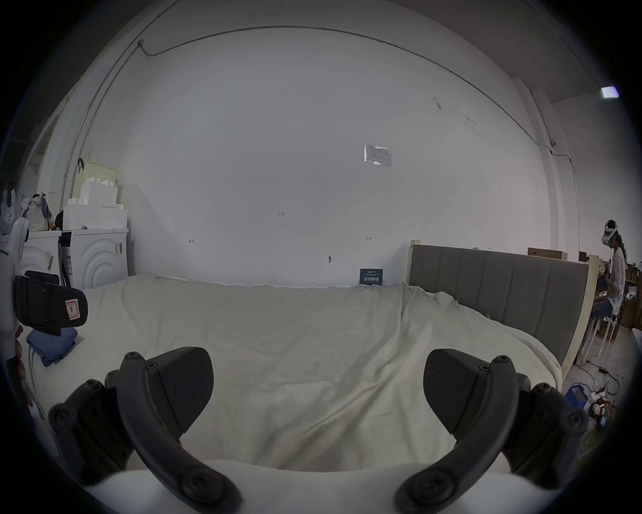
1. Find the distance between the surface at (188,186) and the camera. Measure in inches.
42.9 inches.
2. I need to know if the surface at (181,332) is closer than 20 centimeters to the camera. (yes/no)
No.
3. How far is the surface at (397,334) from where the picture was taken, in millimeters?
549 millimeters.
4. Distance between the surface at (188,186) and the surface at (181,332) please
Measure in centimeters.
110.6 centimeters.
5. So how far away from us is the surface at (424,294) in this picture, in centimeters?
94.4 centimeters.
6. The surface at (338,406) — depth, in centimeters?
28.5 centimeters.
